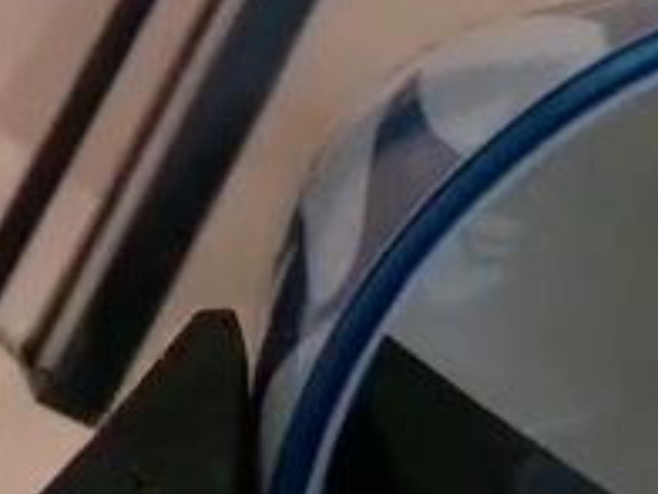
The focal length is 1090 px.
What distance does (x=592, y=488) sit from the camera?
73mm

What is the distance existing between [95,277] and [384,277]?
0.095 meters

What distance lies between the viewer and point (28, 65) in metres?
0.328

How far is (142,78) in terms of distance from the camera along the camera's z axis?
0.341 meters

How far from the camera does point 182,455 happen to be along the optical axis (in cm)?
7.4

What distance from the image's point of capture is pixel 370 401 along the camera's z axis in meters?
0.087

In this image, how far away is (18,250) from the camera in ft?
1.079

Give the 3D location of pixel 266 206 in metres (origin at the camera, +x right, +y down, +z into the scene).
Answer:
(-0.012, -0.008, 0.205)

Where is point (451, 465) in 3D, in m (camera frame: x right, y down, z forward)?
(0.008, 0.014, 0.075)

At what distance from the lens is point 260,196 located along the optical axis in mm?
204

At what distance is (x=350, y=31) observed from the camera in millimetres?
211

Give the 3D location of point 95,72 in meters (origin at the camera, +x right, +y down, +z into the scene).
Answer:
(-0.074, -0.055, 0.336)

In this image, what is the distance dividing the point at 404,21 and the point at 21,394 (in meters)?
0.183

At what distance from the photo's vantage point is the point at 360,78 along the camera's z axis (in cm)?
21.1
